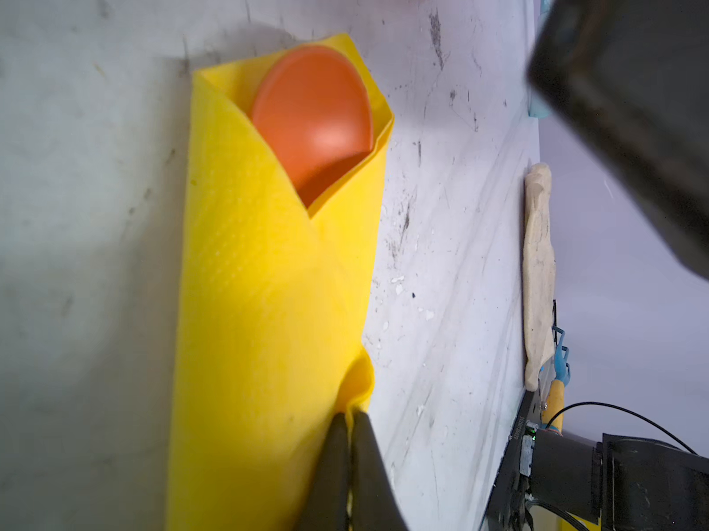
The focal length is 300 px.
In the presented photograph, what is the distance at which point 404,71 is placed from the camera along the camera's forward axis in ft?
0.468

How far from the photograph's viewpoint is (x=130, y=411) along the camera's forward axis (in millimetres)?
61

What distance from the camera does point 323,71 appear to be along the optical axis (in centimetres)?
7.1

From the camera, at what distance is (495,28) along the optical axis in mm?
261

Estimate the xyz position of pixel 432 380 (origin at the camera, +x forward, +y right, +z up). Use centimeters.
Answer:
(17.1, 4.4, -6.1)

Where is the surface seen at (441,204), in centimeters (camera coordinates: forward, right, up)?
(17.6, 5.1, 3.3)

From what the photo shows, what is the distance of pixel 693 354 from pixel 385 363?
63.0cm

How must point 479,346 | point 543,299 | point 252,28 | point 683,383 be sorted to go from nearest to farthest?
1. point 252,28
2. point 479,346
3. point 543,299
4. point 683,383

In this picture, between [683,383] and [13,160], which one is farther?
[683,383]

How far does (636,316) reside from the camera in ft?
1.637

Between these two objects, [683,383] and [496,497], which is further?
[683,383]

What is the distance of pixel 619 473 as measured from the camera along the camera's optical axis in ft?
0.882

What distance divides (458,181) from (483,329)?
11.5 cm

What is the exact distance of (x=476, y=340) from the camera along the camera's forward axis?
0.745ft

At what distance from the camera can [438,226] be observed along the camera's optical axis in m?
0.173

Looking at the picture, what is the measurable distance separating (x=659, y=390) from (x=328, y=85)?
0.736 meters

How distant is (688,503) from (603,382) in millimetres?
395
